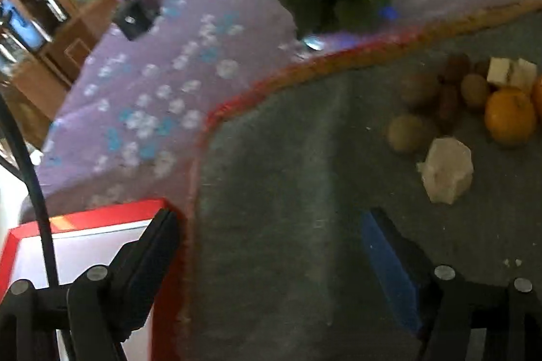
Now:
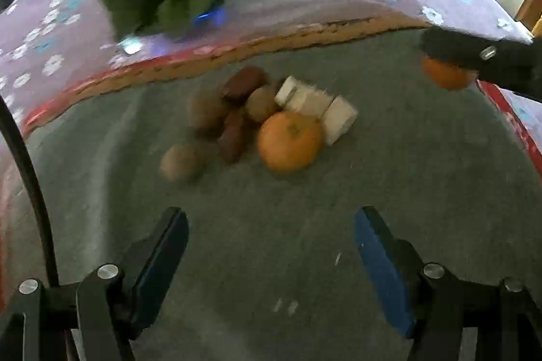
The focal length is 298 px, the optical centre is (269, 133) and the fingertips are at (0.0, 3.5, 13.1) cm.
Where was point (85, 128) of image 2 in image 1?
[288, 115]
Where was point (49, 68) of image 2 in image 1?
[223, 71]
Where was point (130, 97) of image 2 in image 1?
[332, 85]
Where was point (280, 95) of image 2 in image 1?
[492, 73]
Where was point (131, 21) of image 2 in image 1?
[311, 20]
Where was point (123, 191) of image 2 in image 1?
[344, 171]
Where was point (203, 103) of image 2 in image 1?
[423, 81]
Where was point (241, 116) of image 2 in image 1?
[455, 94]
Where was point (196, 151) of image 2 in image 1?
[419, 126]
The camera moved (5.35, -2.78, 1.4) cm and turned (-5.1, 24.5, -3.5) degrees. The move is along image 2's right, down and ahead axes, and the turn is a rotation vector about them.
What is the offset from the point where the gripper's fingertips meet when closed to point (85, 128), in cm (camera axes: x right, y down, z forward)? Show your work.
In image 1: (288, 115)
Lens distortion: too large to triangulate
Depth ~ 17.2 cm
Right of the camera ~ -12.4 cm
Down from the camera ~ -0.4 cm
Offset = (right, down, depth) - fingertips = (-12.4, -0.4, 17.2) - (0.0, 3.5, 13.1) = (-12.4, -3.9, 4.1) cm
Between the fingers? no
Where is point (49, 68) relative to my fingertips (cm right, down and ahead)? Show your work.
In image 1: (223, 71)
Lens distortion: too large to triangulate
Depth ~ 22.1 cm
Right of the camera ~ -20.9 cm
Down from the camera ~ -6.2 cm
Offset = (right, down, depth) - fingertips = (-20.9, -6.2, 22.1) - (0.0, 3.5, 13.1) = (-20.9, -9.7, 9.0) cm
Between the fingers? no
